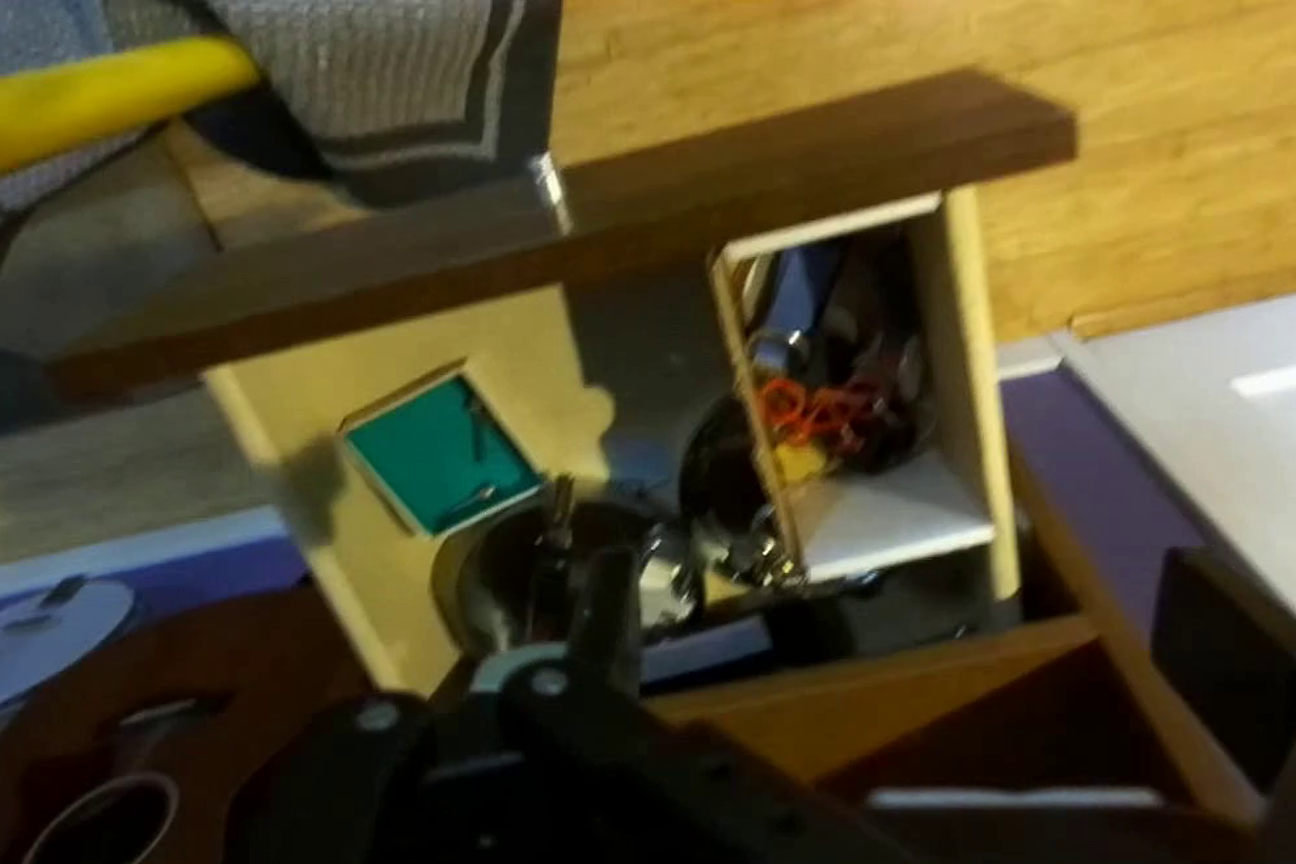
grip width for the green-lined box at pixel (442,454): 6.7 cm
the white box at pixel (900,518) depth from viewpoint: 40.4 cm
